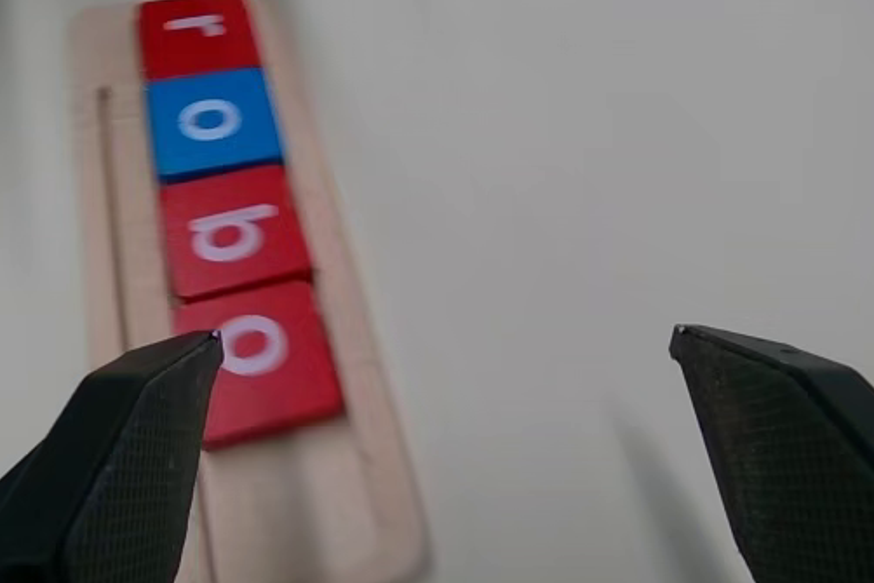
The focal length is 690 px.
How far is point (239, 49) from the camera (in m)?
0.18
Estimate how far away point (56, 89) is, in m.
0.19
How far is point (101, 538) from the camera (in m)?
0.06
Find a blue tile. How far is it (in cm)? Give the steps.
Position in the image: (213, 126)
Edge pixels: (151, 133), (270, 112)
Span in pixels = √((270 - 151)² + (133 - 112)²) = 121 px
Real span ≈ 3.0 cm
Depth = focal length · real span / span in pixels = 690 · 3.0 / 121 = 17.1 cm
